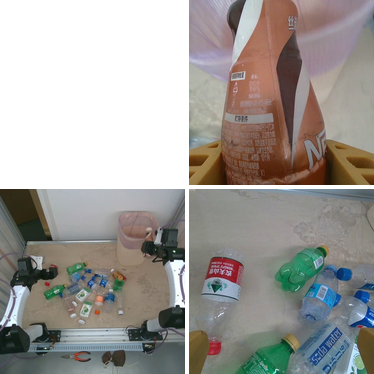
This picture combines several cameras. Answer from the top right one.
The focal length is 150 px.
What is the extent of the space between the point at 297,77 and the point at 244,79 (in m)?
0.022

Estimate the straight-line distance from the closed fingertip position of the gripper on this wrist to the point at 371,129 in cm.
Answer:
35.3

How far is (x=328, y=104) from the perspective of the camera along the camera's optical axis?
0.409m

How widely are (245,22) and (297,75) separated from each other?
0.034 m

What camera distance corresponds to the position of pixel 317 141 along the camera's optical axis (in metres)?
0.065

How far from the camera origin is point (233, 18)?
7.5 centimetres

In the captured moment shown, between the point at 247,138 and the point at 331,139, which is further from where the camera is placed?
the point at 331,139

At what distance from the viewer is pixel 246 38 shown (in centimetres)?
6.7

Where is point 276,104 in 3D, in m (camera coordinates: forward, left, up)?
(0.060, 0.002, -0.005)

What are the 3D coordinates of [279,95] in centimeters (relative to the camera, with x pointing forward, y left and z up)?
(6.1, 0.1, -0.1)

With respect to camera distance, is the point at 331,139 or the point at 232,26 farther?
the point at 331,139

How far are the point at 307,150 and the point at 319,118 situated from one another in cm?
1.5

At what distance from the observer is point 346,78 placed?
1.395ft

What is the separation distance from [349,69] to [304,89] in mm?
414

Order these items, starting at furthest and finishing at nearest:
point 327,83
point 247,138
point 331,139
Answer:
point 327,83 > point 331,139 > point 247,138

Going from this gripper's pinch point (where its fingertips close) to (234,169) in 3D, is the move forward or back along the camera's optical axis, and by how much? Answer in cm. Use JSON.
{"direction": "back", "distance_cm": 3.4}

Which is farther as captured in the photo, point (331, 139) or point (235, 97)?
point (331, 139)

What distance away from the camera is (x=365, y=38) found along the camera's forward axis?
0.459m

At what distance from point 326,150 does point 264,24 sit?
0.216ft

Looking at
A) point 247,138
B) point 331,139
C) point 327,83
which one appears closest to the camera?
point 247,138

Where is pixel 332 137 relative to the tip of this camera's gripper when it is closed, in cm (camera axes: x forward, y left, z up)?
(28.3, -12.9, -7.6)

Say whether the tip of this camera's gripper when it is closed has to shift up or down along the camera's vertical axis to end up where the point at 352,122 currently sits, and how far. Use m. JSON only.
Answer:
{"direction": "down", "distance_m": 0.040}

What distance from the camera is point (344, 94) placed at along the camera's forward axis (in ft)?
1.347

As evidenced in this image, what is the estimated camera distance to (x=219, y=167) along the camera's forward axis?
2.70 inches

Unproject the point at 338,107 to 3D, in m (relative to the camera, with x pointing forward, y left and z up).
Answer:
(0.401, -0.149, -0.040)

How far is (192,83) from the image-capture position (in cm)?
53.3

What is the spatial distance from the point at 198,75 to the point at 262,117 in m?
0.568
